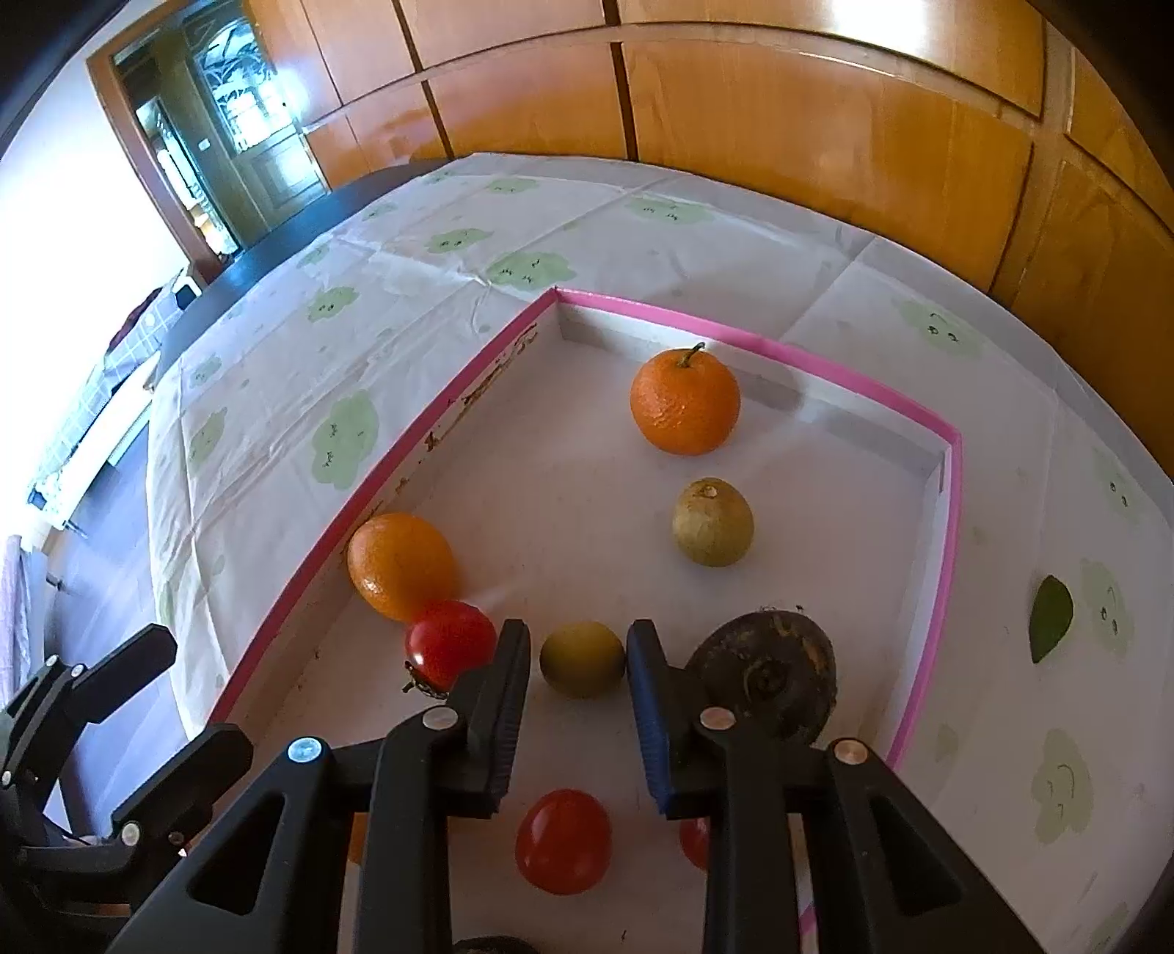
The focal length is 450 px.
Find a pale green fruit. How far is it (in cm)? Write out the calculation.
Pixel: (712, 523)
Edge pixels: (675, 504), (752, 543)
Size in pixels = √((752 − 675)² + (543 − 504)²) = 86 px
True size ≈ 2.7 cm
Depth = focal length × true size / size in pixels = 450 × 2.7 / 86 = 14.1 cm
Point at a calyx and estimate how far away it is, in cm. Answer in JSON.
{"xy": [423, 685], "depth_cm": 12.4}
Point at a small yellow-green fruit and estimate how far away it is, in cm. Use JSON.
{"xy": [582, 658], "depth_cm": 11.9}
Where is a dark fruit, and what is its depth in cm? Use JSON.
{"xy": [767, 674], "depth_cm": 10.4}
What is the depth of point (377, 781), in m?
0.060
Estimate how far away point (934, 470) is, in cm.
13.5
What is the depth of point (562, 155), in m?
0.421
